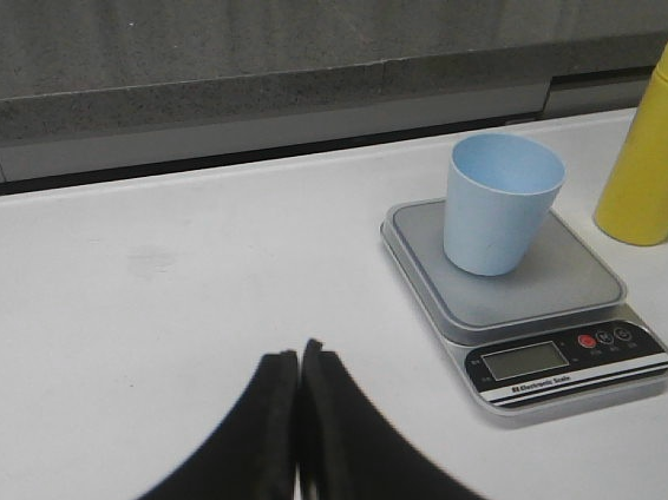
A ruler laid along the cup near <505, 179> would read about 102 millimetres.
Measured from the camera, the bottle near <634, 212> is 496 millimetres away.
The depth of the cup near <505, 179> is 428 millimetres.
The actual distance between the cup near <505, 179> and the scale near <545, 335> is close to 115 millimetres.
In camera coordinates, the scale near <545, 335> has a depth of 407 millimetres.
